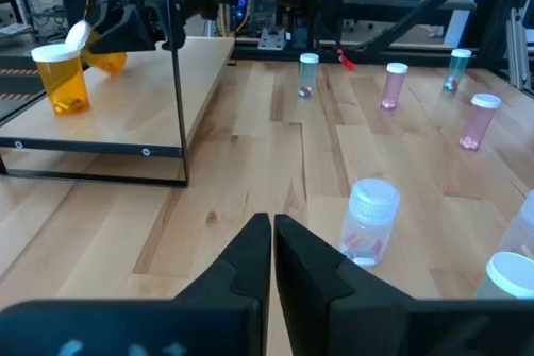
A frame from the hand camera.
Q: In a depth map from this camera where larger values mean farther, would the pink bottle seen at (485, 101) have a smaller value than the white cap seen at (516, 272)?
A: No
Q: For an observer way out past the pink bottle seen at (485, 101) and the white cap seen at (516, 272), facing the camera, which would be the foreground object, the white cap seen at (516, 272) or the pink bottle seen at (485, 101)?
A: The pink bottle
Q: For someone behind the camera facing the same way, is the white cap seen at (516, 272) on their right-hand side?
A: Yes
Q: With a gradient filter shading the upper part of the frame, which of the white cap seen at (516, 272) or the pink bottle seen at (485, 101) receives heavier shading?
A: The pink bottle
